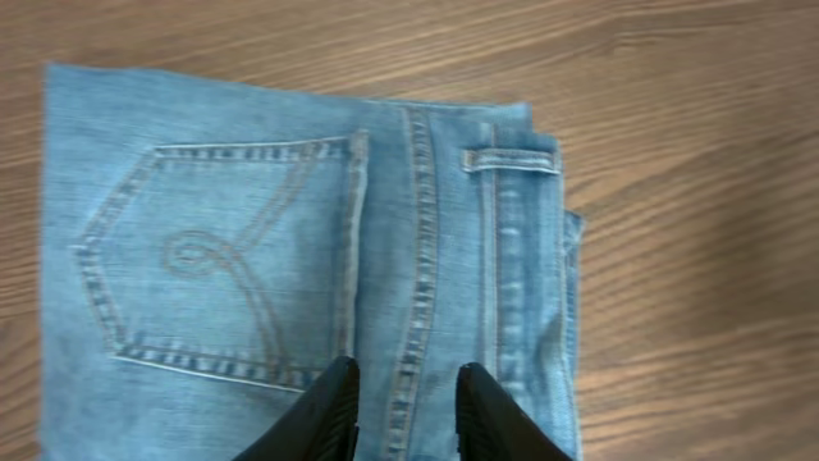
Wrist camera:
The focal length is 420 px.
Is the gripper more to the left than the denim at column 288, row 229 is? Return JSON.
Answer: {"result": false}
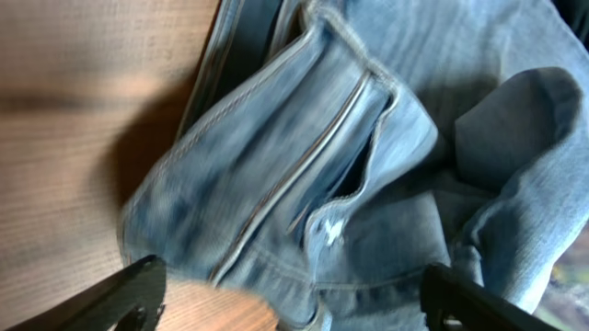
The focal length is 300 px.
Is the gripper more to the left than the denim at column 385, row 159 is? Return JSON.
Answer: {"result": true}
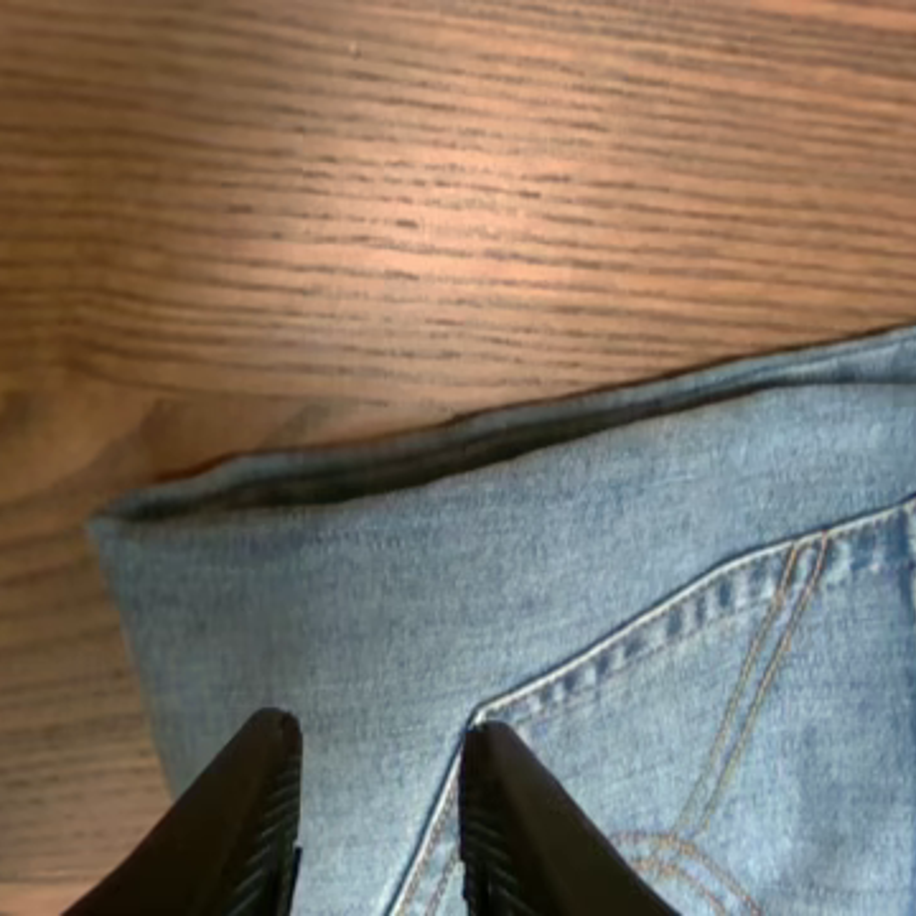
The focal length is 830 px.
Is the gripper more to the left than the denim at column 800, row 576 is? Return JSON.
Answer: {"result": true}
